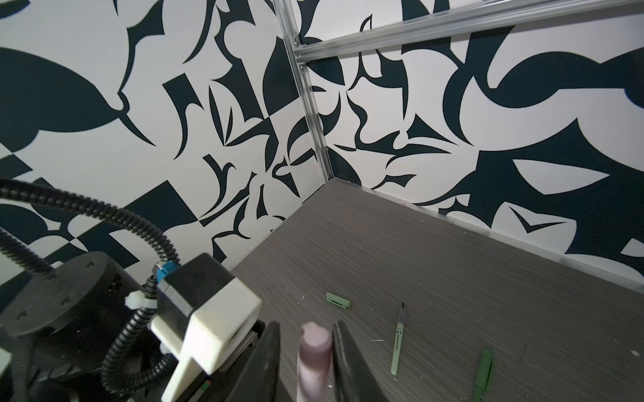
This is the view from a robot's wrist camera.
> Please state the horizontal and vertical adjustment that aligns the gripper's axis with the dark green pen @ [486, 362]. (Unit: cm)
right 28.7 centimeters, then down 28.4 centimeters
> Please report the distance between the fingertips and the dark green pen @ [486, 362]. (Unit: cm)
43.0 centimeters
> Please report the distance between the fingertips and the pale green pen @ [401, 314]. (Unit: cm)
43.0 centimeters
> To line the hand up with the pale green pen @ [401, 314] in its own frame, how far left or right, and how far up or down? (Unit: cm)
right 19.0 centimeters, then down 29.9 centimeters
